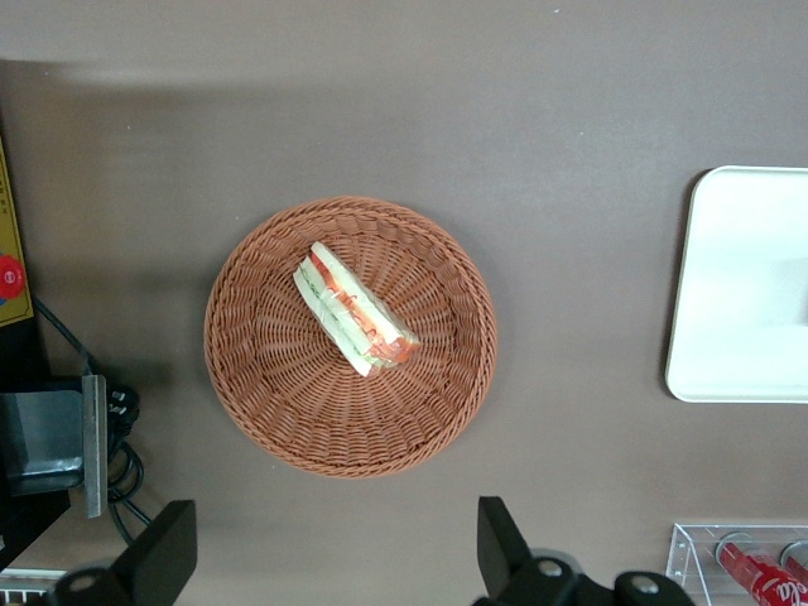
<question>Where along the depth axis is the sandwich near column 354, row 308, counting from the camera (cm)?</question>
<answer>43.3cm</answer>
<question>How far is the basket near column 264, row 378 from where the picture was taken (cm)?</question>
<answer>53.7cm</answer>
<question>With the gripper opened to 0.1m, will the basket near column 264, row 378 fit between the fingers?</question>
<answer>no</answer>
